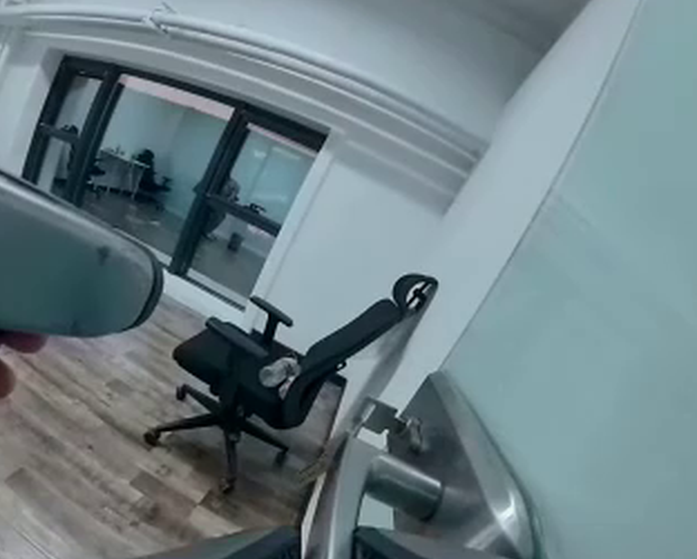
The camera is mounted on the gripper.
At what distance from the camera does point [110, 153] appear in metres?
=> Maybe 3.00 m.
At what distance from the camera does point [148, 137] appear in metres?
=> Maybe 2.92 m.
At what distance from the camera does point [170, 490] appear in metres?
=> Maybe 0.95 m.
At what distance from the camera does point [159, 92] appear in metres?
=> Maybe 2.77 m.
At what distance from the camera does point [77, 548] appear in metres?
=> Maybe 0.58 m.
